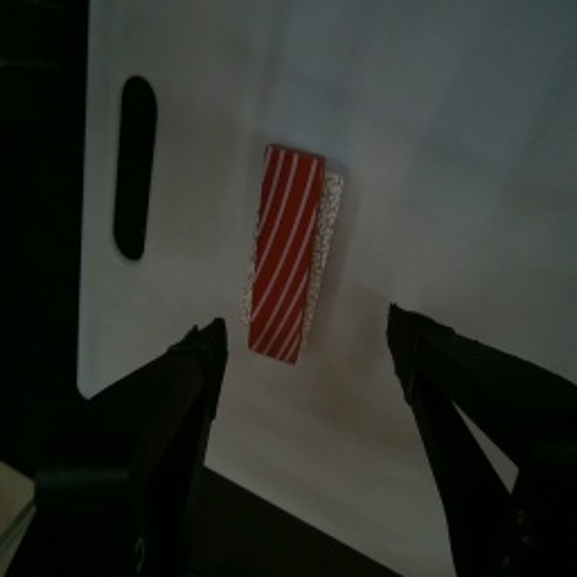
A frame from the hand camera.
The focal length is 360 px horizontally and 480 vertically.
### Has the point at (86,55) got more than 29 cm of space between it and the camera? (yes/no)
no

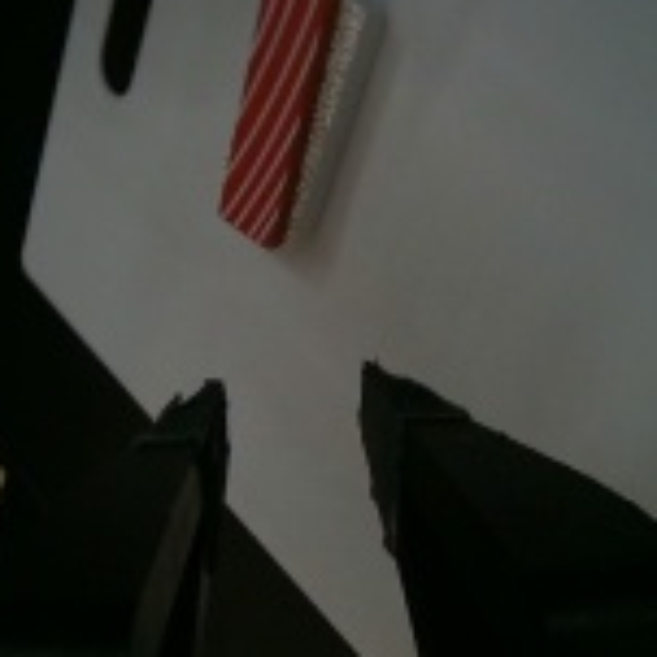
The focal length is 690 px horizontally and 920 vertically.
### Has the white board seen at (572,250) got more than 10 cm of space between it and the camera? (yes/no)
yes

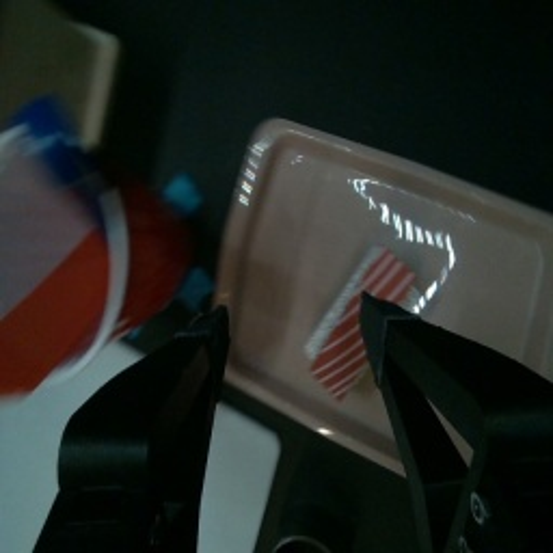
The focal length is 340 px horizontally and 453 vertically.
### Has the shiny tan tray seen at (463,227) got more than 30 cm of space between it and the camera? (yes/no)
no

